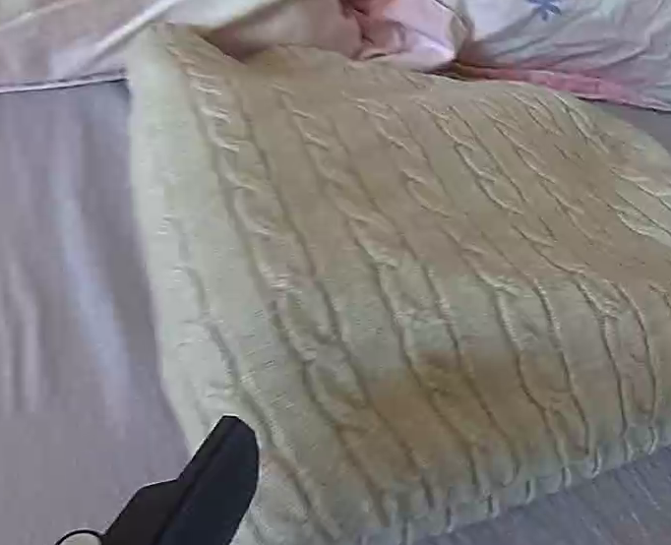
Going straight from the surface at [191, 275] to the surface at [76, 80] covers 18.8cm.
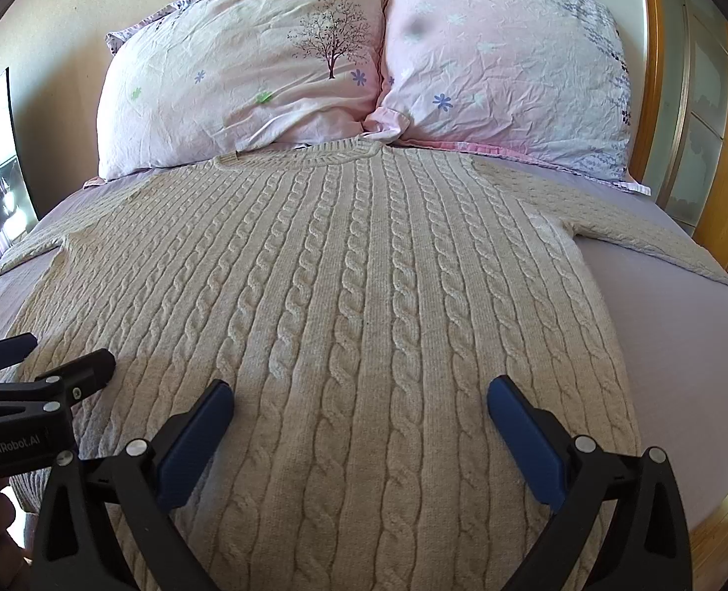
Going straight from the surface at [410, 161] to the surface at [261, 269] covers 22.3cm.
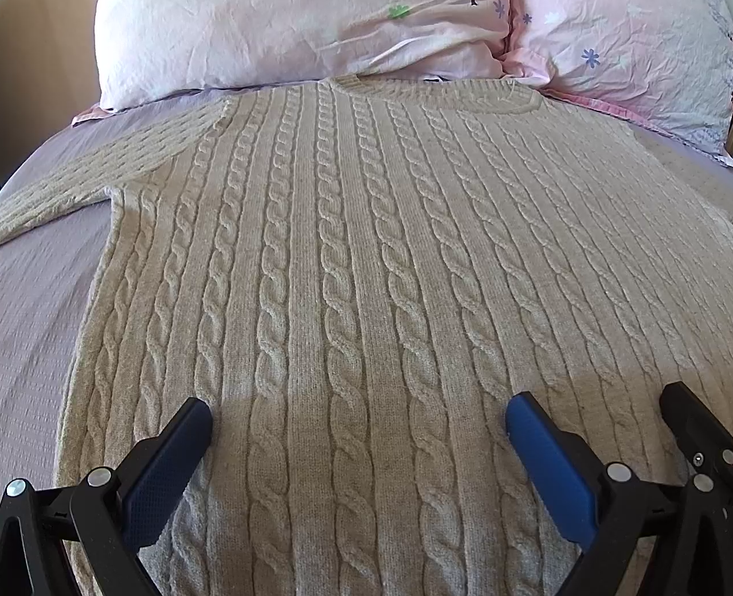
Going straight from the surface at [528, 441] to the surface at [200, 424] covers 9.7cm.
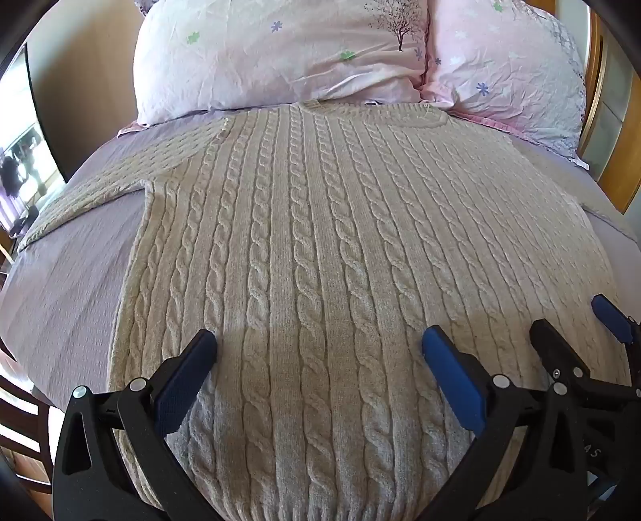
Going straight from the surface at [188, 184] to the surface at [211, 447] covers 19.0cm.
